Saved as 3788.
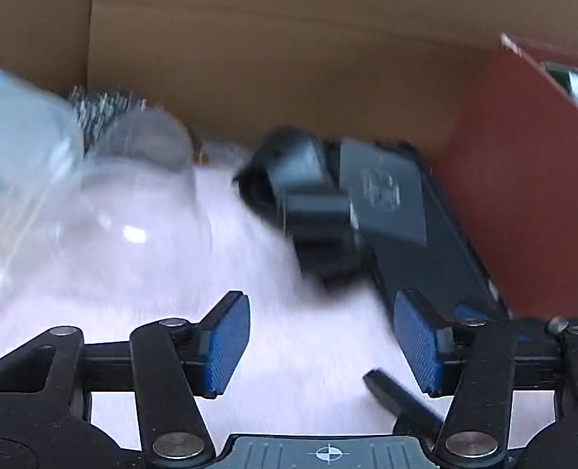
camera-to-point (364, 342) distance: 22cm
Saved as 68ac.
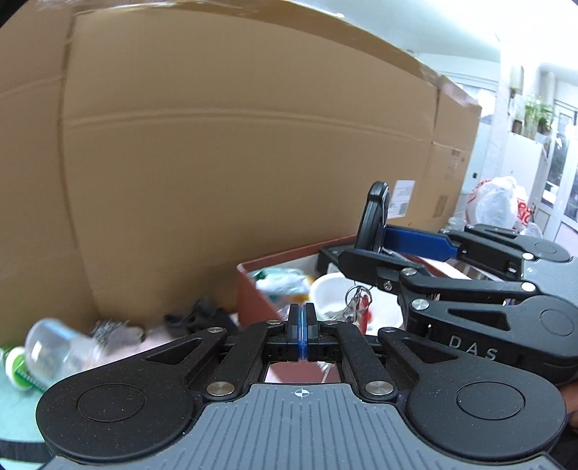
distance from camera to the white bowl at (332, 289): 34cm
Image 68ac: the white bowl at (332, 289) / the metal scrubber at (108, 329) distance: 31cm
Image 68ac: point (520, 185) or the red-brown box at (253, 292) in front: The red-brown box at (253, 292)
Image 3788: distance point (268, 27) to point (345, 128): 9cm
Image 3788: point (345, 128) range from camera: 32cm
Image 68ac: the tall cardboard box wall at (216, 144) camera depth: 30cm
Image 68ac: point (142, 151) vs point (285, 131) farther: Point (285, 131)
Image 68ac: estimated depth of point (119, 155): 24cm
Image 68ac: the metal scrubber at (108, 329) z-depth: 29cm
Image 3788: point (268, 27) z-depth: 26cm
